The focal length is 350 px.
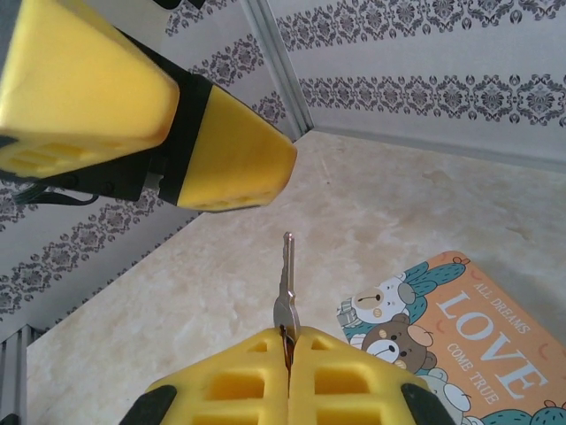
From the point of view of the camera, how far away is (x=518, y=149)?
0.501m

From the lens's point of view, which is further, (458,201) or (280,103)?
(280,103)

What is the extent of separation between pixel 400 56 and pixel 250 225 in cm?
37.5

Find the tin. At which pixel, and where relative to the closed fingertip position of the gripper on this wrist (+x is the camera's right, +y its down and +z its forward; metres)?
(478, 328), offset (0.146, 0.049, 0.166)

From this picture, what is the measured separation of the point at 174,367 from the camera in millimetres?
440

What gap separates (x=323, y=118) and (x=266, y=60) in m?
0.182

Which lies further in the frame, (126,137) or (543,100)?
(543,100)

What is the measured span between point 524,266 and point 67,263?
0.739 meters

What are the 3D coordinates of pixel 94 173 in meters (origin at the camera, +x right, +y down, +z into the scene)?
(-0.079, -0.018, 0.144)

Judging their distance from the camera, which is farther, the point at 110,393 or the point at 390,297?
the point at 110,393

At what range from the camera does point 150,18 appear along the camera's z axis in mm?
152

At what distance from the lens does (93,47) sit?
0.076 metres

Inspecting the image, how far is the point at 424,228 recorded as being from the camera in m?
0.451

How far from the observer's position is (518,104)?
46.5 cm

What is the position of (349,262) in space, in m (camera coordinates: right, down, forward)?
(0.088, 0.061, 0.459)

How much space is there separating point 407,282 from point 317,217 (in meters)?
0.258

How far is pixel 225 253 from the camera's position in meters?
0.583

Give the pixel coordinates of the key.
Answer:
(286, 274)

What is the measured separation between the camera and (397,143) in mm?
647
